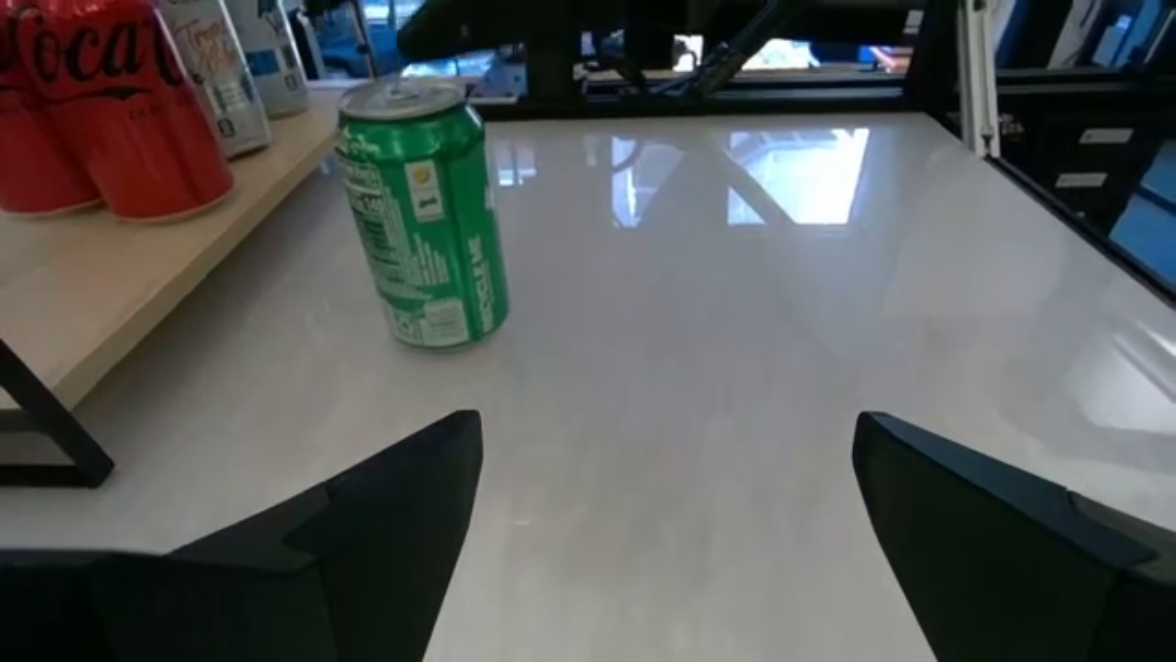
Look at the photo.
Operator: Would denying that the canned beverage located at (410,148) is to the right of the red can located at (100,61) be a mistake?
Robot: Yes.
Operator: If the photo were rotated 180 degrees, which side of the canned beverage located at (410,148) would the red can located at (100,61) be on, right or left?
Robot: Right.
